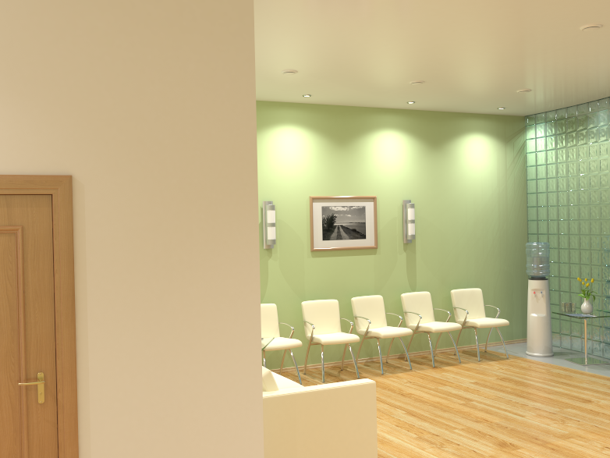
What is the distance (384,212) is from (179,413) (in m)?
5.93

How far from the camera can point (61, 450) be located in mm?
3432

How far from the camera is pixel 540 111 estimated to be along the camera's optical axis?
32.7 ft

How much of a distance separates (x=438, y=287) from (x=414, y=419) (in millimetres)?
3448

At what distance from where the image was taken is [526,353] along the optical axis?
9.46 meters

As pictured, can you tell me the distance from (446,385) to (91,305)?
205 inches

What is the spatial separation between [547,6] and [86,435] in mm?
4162

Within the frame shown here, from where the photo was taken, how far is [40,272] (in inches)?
134

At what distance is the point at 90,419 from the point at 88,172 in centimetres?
127

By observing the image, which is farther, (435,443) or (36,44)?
(435,443)

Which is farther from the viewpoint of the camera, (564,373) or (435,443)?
(564,373)

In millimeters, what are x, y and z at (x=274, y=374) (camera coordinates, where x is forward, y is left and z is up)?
(6142, 268, -1288)

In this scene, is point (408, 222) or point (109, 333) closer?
point (109, 333)

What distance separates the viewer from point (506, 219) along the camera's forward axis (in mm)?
10265

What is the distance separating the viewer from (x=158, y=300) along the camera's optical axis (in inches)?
145

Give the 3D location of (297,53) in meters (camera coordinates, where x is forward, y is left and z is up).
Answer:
(6.13, 0.07, 1.56)

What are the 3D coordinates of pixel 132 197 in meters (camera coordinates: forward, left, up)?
(3.61, 0.91, 0.17)

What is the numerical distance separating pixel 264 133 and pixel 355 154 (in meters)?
1.32

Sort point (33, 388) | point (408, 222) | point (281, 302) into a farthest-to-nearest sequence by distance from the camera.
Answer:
point (408, 222) → point (281, 302) → point (33, 388)

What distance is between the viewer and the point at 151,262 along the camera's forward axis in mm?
3663

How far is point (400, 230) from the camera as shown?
30.8ft

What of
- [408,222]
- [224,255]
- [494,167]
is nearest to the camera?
[224,255]

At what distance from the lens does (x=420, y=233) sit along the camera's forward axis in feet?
31.3
